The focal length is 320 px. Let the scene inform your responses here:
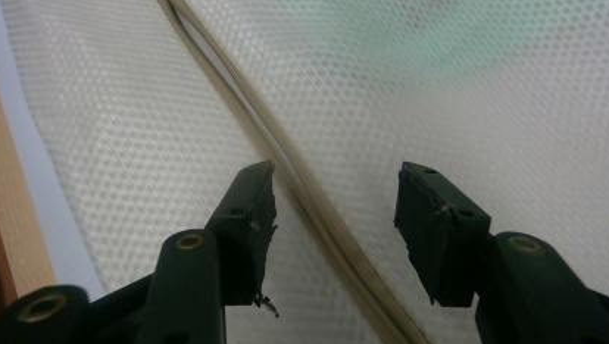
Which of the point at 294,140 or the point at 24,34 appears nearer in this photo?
the point at 294,140

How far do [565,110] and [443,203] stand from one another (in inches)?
4.55

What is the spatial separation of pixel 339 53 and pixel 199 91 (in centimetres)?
6.9

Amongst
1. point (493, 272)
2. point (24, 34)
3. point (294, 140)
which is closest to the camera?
point (493, 272)

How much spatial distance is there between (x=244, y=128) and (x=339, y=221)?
59 mm

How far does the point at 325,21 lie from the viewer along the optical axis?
15.7cm

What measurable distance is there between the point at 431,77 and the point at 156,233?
0.143 metres

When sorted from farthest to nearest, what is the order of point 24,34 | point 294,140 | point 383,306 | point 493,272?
point 24,34, point 294,140, point 383,306, point 493,272

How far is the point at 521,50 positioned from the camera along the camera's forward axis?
0.153 meters

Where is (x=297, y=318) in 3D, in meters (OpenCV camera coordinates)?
(-0.003, 0.055, 0.119)

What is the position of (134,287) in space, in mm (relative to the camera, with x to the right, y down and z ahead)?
(-34, 23, 63)

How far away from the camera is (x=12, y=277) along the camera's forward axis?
0.460 ft

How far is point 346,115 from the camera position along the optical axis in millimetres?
143

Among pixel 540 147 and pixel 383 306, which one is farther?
pixel 540 147

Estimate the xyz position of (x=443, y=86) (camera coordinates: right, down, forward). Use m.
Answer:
(0.067, -0.042, 0.154)

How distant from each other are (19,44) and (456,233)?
218 mm

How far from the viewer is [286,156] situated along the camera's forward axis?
0.140 m

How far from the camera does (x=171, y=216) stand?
13.2cm

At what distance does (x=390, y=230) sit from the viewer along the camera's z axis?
130 millimetres

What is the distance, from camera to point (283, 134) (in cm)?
14.1

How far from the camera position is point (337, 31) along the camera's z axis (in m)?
0.156

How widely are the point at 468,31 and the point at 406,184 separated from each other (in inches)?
4.19
